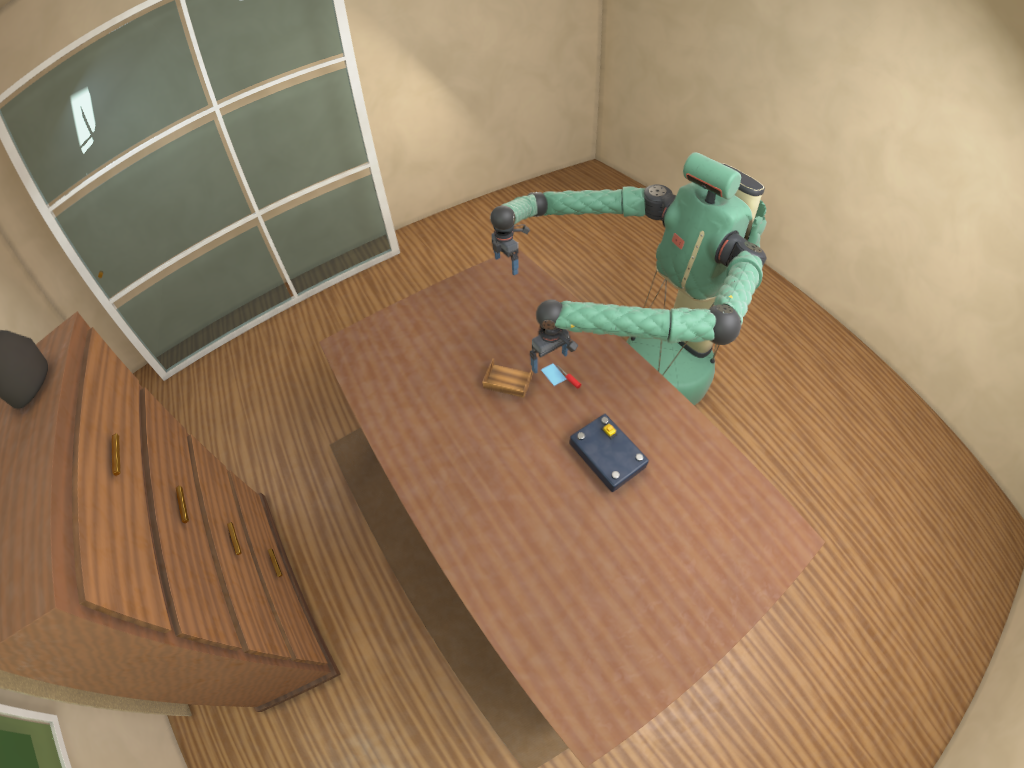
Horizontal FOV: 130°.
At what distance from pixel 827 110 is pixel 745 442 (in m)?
2.184

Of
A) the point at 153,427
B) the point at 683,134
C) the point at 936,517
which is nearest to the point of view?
the point at 153,427

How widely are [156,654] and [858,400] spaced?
11.646ft

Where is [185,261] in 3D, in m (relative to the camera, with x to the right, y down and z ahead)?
(-2.330, -0.874, 2.553)

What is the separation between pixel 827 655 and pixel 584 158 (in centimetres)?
447.8

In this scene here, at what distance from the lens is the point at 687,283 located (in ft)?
5.783

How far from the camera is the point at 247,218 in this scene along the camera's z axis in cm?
238.6

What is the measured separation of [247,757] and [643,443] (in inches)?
88.35

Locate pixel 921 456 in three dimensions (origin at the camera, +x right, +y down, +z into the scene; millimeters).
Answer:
(2631, 466, 2029)

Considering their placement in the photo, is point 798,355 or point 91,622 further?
point 798,355

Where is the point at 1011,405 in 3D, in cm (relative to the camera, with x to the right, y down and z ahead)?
(319.9, 13.8, 159.9)

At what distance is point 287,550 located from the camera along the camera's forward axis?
6.434ft

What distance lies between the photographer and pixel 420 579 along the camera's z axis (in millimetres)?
1877

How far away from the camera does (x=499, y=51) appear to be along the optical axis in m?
2.833

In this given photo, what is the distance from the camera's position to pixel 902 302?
2179 millimetres

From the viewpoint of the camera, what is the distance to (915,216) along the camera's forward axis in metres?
1.831

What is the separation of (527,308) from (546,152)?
8.974ft

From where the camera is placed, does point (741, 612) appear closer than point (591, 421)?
Yes

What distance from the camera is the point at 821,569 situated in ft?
5.735

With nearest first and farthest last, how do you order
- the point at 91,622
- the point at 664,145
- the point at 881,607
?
the point at 91,622, the point at 881,607, the point at 664,145

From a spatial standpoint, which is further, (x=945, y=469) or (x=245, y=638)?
(x=945, y=469)

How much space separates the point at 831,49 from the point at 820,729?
365.8 centimetres

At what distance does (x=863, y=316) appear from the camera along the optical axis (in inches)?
99.11
